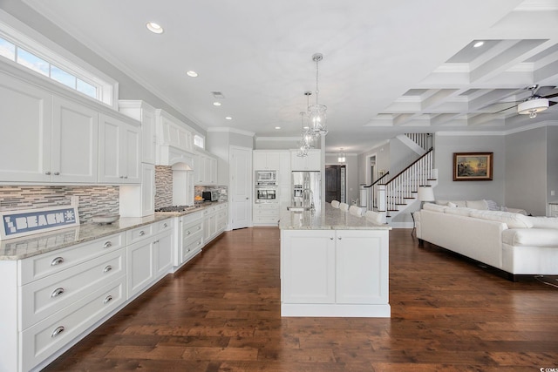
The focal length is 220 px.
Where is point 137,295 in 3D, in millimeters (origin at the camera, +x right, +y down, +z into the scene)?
(-1635, 1268, 2555)

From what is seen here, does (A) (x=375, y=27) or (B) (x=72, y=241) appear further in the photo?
(A) (x=375, y=27)

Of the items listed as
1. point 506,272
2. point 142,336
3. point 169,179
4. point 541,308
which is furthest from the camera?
point 169,179

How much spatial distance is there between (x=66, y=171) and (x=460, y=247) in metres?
5.45

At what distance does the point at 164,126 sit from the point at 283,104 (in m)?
2.23

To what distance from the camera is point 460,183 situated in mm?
6793

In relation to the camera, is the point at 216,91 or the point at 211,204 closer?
the point at 216,91

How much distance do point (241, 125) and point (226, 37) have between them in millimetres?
3615

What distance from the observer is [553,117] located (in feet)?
17.3

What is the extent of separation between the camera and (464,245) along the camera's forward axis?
371 cm

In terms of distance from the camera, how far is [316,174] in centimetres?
672

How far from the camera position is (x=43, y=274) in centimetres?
150

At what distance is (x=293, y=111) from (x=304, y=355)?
14.1 feet

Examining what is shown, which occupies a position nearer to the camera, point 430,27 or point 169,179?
point 430,27

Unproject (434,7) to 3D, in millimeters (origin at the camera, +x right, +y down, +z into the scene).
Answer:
(1382, -1588, 1966)

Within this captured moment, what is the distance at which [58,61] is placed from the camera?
88.7 inches

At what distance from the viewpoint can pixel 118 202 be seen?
9.70ft

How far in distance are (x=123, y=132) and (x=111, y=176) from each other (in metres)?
0.55

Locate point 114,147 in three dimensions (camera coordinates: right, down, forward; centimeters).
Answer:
(-188, -44, 253)

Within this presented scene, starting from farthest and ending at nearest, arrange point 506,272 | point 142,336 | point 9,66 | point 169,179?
point 169,179 > point 506,272 > point 142,336 > point 9,66

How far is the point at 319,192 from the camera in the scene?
6.66 metres

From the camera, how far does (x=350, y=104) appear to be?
14.5 feet

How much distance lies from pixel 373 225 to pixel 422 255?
266 cm
